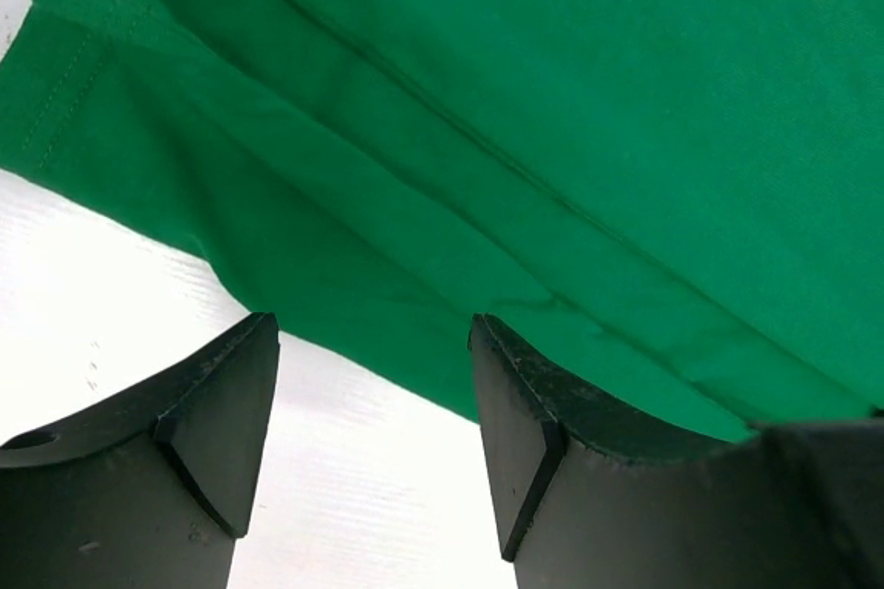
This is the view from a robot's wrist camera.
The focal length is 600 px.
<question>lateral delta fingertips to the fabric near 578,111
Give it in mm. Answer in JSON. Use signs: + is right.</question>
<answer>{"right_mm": 68}</answer>
